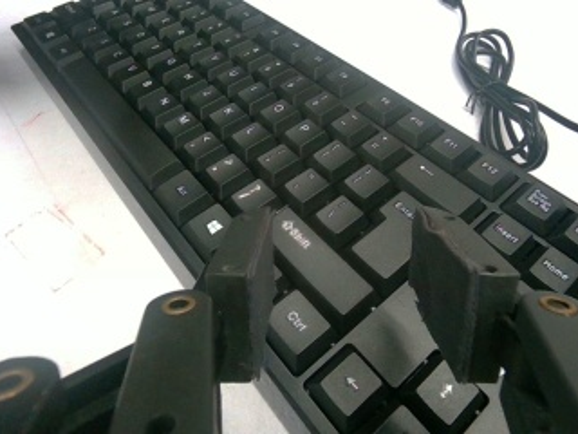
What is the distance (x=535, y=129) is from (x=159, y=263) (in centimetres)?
16.9

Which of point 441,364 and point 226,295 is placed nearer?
point 226,295

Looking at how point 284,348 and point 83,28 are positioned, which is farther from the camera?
point 83,28

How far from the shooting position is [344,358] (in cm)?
11.8

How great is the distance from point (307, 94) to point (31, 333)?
0.499ft

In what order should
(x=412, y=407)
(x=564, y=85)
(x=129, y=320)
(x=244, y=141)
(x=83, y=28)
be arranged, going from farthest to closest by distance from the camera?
(x=83, y=28) > (x=564, y=85) > (x=244, y=141) > (x=129, y=320) > (x=412, y=407)

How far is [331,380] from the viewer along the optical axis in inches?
4.40

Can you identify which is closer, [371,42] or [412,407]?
[412,407]

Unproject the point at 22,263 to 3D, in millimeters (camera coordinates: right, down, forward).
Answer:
(-109, 19, 164)

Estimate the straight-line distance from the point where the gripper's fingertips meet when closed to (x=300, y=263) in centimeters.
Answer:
2.6

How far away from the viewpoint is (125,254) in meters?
0.164

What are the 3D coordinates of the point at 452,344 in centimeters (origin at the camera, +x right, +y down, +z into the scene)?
(3.3, 2.6, 7.8)

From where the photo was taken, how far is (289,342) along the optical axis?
12.0cm

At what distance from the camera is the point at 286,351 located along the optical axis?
0.120 metres

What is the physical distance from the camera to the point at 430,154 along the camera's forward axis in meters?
0.165

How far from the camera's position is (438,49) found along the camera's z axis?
0.809 feet

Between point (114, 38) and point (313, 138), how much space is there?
15.2 cm

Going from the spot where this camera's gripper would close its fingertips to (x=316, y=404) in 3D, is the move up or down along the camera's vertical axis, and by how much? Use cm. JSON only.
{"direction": "down", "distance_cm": 4.6}

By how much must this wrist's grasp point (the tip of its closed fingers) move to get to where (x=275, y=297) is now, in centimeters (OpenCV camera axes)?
(-1.9, 1.9, 2.0)

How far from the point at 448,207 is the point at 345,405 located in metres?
0.080

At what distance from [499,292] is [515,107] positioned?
0.502ft

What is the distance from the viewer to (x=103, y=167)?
0.196m

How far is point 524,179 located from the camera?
15.2cm

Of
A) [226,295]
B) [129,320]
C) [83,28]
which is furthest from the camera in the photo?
[83,28]

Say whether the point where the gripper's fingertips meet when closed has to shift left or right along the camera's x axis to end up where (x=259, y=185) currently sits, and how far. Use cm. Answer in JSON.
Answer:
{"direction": "left", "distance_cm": 2.6}

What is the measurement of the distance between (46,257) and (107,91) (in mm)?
90

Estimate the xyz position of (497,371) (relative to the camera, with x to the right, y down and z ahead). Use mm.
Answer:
(41, 30, 74)
